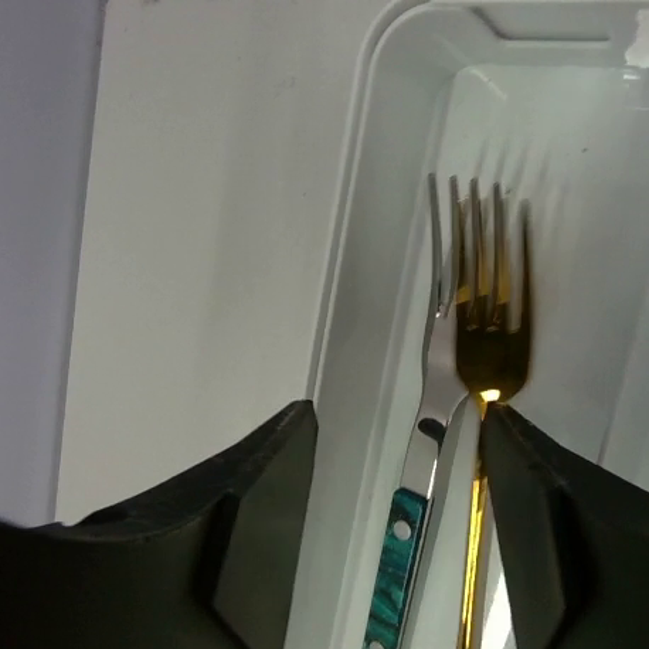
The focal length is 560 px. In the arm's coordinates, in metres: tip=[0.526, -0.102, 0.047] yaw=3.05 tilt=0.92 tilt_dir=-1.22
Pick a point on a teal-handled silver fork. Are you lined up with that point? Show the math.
Teal-handled silver fork: pixel (438, 326)
Spot straight below the gripper: (448, 398)
Error right in the picture ~ -0.004 m
Error up in the picture ~ 0.023 m
Picture right, in the arm's axes = (cos(yaw), sin(yaw)) = (cos(3.05), sin(3.05)) = (-0.996, 0.091)
Picture up, in the arm's axes = (-sin(yaw), cos(yaw)) = (-0.091, -0.996)
Move = error right * picture right + error up * picture up = -0.004 * (-0.996, 0.091) + 0.023 * (-0.091, -0.996) = (0.002, -0.023) m
Goal = tip + move = (0.526, -0.102) + (0.002, -0.023) = (0.528, -0.125) m
Length of the move = sqrt(0.002**2 + (-0.023)**2) = 0.023 m
Lined up (within 0.02 m)? 0.023 >= 0.02, so no
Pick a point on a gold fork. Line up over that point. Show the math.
Gold fork: pixel (495, 333)
Spot straight below the gripper: (448, 398)
Error right in the picture ~ 0.016 m
Error up in the picture ~ 0.021 m
Picture right, in the arm's axes = (cos(yaw), sin(yaw)) = (cos(3.05), sin(3.05)) = (-0.996, 0.091)
Picture up, in the arm's axes = (-sin(yaw), cos(yaw)) = (-0.091, -0.996)
Move = error right * picture right + error up * picture up = 0.016 * (-0.996, 0.091) + 0.021 * (-0.091, -0.996) = (-0.018, -0.019) m
Goal = tip + move = (0.526, -0.102) + (-0.018, -0.019) = (0.508, -0.121) m
Length of the move = sqrt((-0.018)**2 + (-0.019)**2) = 0.026 m
Lined up before the move (within 0.02 m)? 0.026 >= 0.02, so no
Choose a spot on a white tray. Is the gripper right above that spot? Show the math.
White tray: pixel (353, 213)
Spot straight below the gripper: (448, 398)
Error right in the picture ~ -0.014 m
Error up in the picture ~ 0.055 m
Picture right, in the arm's axes = (cos(yaw), sin(yaw)) = (cos(3.05), sin(3.05)) = (-0.996, 0.091)
Picture up, in the arm's axes = (-sin(yaw), cos(yaw)) = (-0.091, -0.996)
Move = error right * picture right + error up * picture up = -0.014 * (-0.996, 0.091) + 0.055 * (-0.091, -0.996) = (0.009, -0.056) m
Goal = tip + move = (0.526, -0.102) + (0.009, -0.056) = (0.535, -0.158) m
Length of the move = sqrt(0.009**2 + (-0.056)**2) = 0.057 m
Lined up (within 0.02 m)? 0.057 >= 0.02, so no
